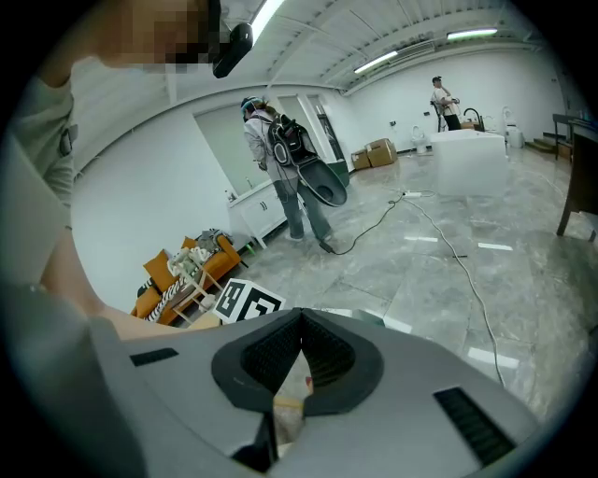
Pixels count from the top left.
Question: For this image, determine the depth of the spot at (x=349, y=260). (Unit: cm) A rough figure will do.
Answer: roughly 106cm

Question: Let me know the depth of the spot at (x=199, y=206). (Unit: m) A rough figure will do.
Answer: roughly 1.79m

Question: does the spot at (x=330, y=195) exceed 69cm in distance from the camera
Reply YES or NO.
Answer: YES

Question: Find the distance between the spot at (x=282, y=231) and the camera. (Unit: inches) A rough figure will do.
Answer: roughly 90in

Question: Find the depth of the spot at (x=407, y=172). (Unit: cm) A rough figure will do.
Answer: roughly 205cm

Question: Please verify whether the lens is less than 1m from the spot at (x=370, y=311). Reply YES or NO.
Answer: YES

